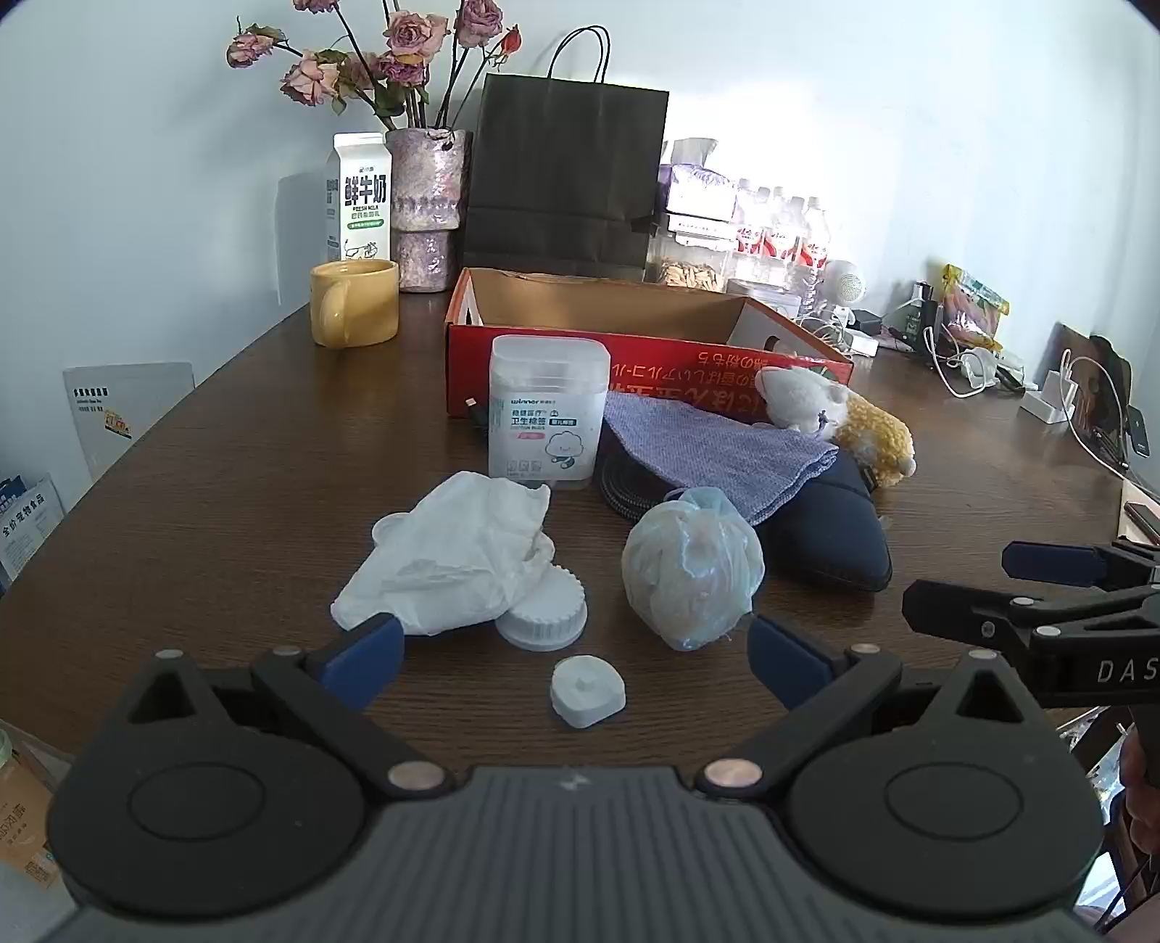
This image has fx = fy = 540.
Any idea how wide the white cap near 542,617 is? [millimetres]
38 mm
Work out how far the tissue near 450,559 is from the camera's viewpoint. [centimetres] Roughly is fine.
22 cm
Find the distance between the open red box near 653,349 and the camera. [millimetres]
374 mm
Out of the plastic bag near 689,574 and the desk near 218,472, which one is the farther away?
the desk
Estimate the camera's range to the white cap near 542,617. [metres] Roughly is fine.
0.21 m
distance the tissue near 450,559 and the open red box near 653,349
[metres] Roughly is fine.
0.23 m
